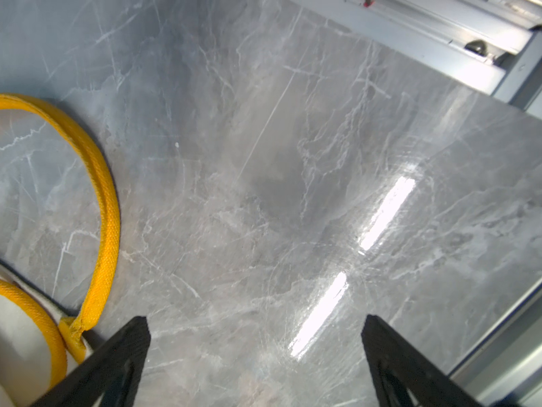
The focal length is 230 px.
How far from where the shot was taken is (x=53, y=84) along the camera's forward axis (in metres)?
0.153

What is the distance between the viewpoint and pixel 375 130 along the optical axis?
0.131 metres

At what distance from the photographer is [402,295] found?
0.153 meters

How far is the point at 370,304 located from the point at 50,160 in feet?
0.853

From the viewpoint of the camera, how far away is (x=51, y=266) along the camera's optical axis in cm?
19.8

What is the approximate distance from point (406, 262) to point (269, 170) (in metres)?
0.100

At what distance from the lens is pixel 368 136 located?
0.434ft

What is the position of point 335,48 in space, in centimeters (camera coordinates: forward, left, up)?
(12.4, -3.4, 7.8)

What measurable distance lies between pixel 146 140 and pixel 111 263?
0.329 ft

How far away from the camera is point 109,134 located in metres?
0.156

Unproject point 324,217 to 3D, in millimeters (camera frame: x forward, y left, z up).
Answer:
(148, -33, -8)

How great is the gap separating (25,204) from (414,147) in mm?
299

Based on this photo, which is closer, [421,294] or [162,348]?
[421,294]

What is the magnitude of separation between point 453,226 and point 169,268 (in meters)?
0.192

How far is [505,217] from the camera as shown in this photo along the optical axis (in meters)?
0.133

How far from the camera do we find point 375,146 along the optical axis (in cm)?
13.3

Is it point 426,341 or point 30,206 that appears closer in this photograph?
point 426,341

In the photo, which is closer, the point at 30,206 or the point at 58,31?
the point at 58,31

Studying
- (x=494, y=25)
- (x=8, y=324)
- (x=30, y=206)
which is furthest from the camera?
(x=8, y=324)

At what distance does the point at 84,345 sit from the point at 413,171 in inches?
11.87

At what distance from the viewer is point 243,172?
148mm

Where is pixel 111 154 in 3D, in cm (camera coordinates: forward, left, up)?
(16.0, 11.8, 3.3)

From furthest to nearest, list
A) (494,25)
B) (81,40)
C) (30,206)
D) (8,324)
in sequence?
1. (8,324)
2. (30,206)
3. (81,40)
4. (494,25)
